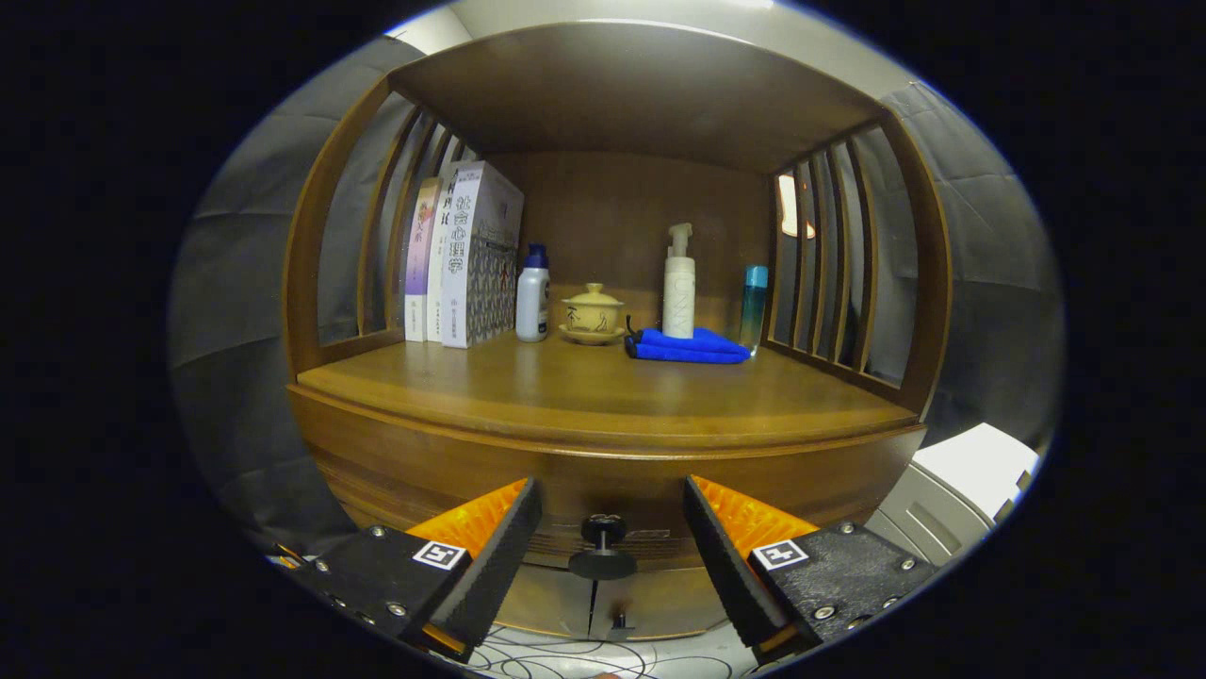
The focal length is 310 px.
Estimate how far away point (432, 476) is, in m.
0.15
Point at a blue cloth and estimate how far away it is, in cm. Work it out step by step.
Position in the image: (655, 347)
Opposite edges: (625, 341), (745, 348)
Size in pixels = √((745 − 625)² + (348 − 341)²) = 120 px
Real size ≈ 13.9 cm
Depth = focal length × real size ÷ size in pixels = 310 × 13.9 ÷ 120 = 35.9 cm
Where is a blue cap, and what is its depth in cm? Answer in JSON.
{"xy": [756, 272], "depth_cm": 38.1}
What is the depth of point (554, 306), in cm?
47.6
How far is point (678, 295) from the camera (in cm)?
39.9
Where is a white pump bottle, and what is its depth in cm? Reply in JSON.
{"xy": [680, 265], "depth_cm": 39.3}
